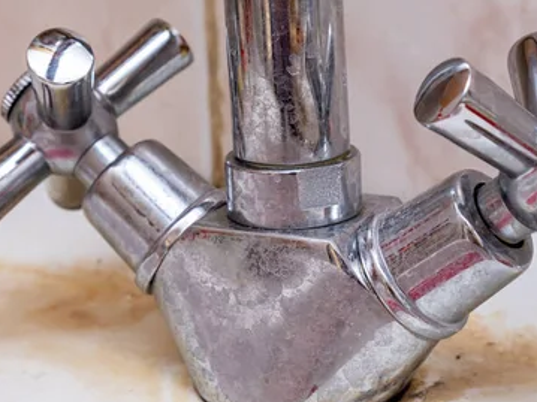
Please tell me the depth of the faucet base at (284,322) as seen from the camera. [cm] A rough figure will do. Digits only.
31

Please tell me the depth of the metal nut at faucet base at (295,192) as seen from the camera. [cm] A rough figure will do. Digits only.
31

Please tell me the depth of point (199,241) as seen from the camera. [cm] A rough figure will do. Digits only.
32

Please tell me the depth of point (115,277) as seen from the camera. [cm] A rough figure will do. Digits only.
39

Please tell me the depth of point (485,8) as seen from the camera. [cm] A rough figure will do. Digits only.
38

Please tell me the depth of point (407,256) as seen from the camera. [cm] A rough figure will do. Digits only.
30

